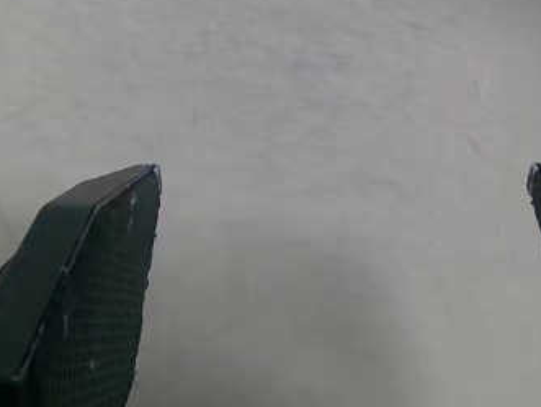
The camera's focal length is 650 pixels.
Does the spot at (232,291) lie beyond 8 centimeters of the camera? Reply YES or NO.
YES
